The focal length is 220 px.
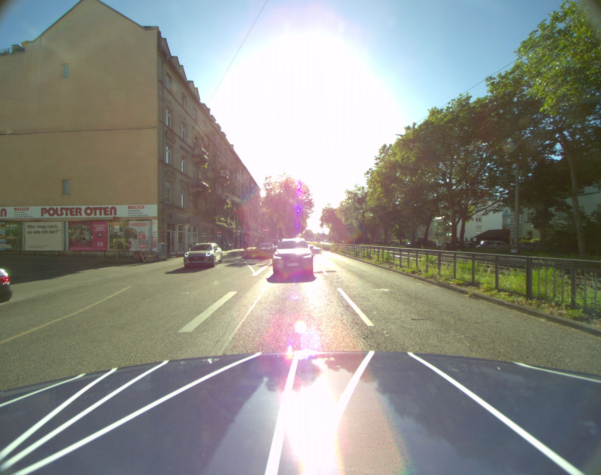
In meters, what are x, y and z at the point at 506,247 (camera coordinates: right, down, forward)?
(24.01, 1.17, 25.89)

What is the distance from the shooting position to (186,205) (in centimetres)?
2293

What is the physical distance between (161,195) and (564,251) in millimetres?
34522

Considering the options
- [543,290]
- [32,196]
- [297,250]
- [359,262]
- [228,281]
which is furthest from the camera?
[32,196]

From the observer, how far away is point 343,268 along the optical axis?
41.2ft

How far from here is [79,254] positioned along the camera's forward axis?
1862 cm

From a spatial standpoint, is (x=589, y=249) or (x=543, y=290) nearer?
(x=543, y=290)

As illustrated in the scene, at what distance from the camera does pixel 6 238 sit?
19.2 metres

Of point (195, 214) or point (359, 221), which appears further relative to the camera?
point (359, 221)

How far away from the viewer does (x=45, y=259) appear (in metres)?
17.2

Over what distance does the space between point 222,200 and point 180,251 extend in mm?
12337

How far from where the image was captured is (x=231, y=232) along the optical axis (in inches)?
1524

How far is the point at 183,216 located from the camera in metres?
21.7

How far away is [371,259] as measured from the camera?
1532cm

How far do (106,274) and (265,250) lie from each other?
15995 mm

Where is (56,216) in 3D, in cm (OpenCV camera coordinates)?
(-2122, -183, 1883)

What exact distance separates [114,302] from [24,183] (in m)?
23.7

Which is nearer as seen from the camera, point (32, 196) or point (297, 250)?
point (297, 250)

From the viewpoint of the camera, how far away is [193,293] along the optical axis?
23.8ft

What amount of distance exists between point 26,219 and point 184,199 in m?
13.0

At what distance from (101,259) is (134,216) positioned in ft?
14.0

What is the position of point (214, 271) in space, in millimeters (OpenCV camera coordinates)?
(-4899, 1956, 12399)

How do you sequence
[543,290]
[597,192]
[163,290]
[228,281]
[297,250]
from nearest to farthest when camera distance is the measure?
1. [543,290]
2. [163,290]
3. [228,281]
4. [297,250]
5. [597,192]
